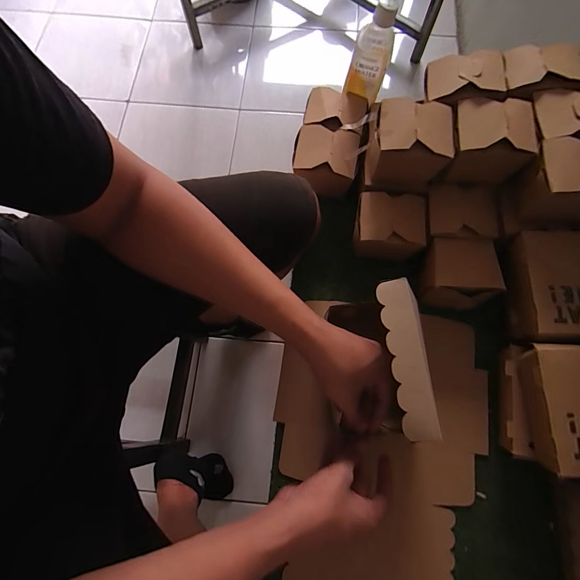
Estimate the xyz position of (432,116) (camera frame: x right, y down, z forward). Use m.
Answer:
(0.190, -0.230, 0.451)

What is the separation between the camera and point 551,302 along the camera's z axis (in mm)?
447

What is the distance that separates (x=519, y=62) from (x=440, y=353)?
0.430 metres

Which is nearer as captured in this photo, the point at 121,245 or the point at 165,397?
the point at 121,245

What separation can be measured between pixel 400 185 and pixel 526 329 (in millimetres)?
267

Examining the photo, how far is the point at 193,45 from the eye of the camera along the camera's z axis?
133.6 cm

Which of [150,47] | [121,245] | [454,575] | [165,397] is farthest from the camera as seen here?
[150,47]

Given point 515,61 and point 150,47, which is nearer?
point 515,61

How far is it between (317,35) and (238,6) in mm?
490

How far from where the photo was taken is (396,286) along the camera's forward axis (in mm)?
368

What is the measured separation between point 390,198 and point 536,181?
7.26 inches

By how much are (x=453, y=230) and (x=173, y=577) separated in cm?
52.1

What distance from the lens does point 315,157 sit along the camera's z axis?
527mm

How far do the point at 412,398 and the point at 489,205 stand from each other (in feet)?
1.102

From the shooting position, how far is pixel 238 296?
0.352 m

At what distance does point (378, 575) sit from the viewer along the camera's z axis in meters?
0.450

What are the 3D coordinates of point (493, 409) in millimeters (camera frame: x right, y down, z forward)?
(301, 177, 501)

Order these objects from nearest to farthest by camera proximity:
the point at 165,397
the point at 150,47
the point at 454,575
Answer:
the point at 454,575, the point at 165,397, the point at 150,47

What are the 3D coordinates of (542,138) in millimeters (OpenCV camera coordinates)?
(329, -197, 441)

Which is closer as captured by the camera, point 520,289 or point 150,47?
point 520,289

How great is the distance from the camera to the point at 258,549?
0.996 feet

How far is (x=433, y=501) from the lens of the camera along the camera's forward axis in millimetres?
477

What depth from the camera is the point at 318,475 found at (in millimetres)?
359
